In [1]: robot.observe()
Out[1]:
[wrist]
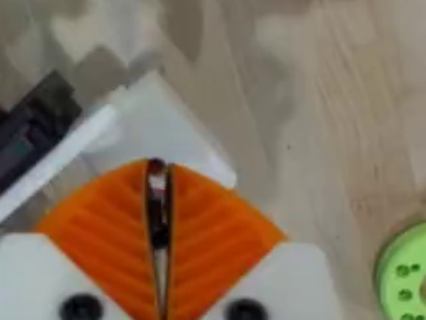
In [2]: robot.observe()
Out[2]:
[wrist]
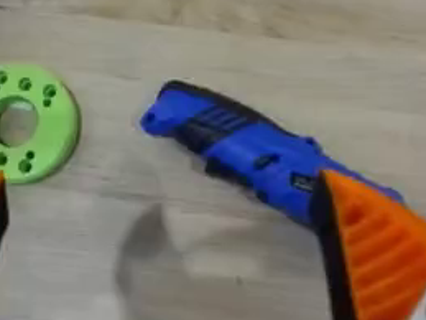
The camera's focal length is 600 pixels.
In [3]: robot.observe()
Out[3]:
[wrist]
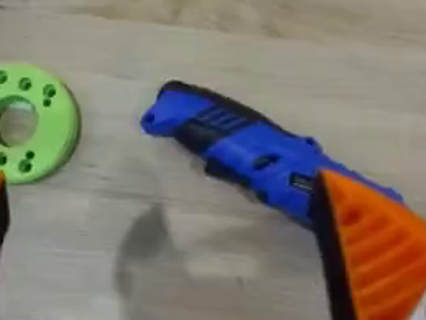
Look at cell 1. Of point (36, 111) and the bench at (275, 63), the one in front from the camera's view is point (36, 111).
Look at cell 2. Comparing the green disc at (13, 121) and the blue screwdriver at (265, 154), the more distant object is the green disc.
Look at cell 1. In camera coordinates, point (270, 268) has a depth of 0.13m.
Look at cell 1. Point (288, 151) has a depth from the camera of 0.42m.
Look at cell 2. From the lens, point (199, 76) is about 0.45m away.
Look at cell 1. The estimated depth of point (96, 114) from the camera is 0.21m.
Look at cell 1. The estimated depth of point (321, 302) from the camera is 0.12m.
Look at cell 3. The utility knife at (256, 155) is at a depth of 0.37m.
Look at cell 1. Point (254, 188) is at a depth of 0.43m.
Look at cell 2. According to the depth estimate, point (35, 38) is 0.45m from the camera.
